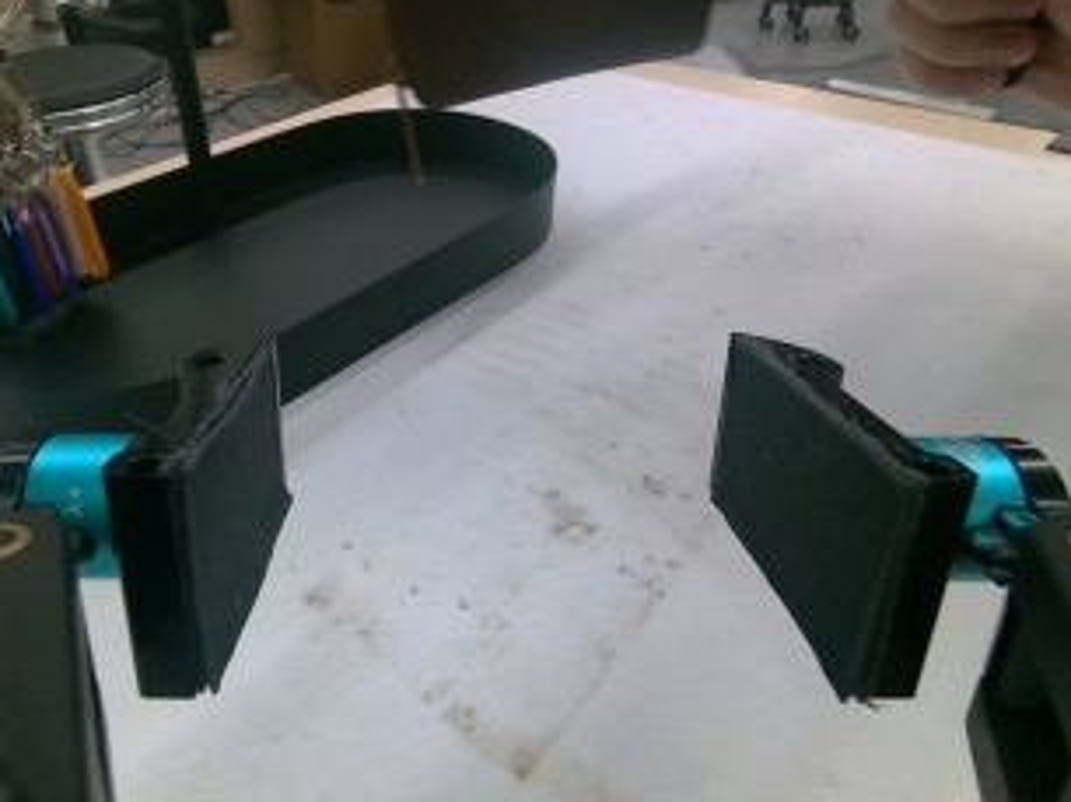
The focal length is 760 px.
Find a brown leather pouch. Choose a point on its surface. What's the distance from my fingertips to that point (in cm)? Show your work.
Where the fingertips would meet: at (502, 395), depth ≈ 11.2 cm
Brown leather pouch: at (502, 26), depth ≈ 21.5 cm
Ahead = object depth - fingertip depth = 21.5 - 11.2 = 10.3 cm
Right of the fingertips ≈ 0.9 cm
Down from the fingertips ≈ -10.3 cm
Distance = √(ahead² + right² + down²) = √(10.3² + 0.9² + (-10.3)²) = 14.6 cm
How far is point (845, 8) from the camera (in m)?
3.086
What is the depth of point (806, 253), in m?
0.351
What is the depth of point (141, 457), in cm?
7.8
